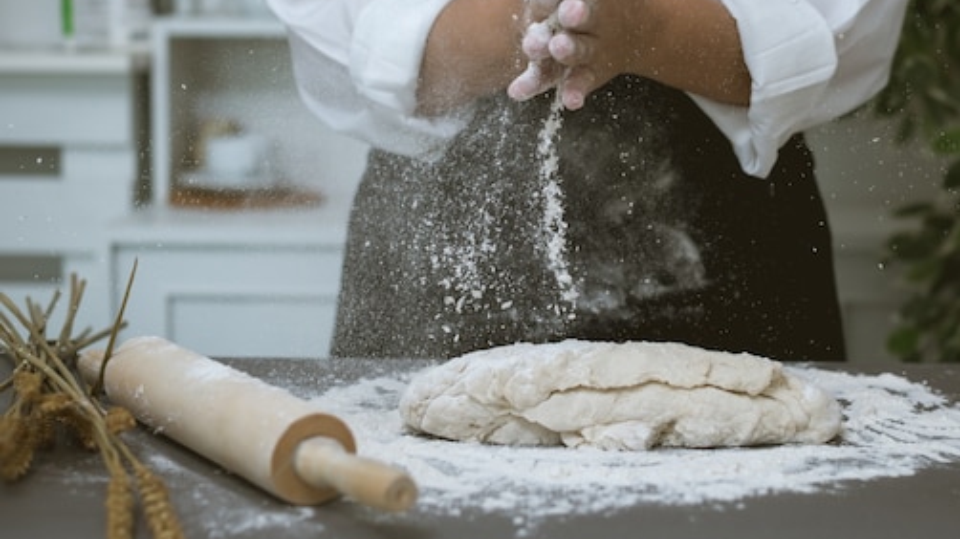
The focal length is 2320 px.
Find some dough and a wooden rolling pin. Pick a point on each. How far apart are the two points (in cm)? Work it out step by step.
Dough: pixel (618, 398), depth ≈ 146.2 cm
Wooden rolling pin: pixel (243, 425), depth ≈ 133.2 cm
Offset in the image plane ≈ 21.7 cm
Depth offset = 146.2 - 133.2 = 13.0 cm
Straight-line distance = √(offset in the image plane² + depth offset²) = √(21.7² + 13.0²) = 25.3 cm
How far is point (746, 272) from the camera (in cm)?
175.1
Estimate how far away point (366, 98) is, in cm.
173.5
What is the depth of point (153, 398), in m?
1.438
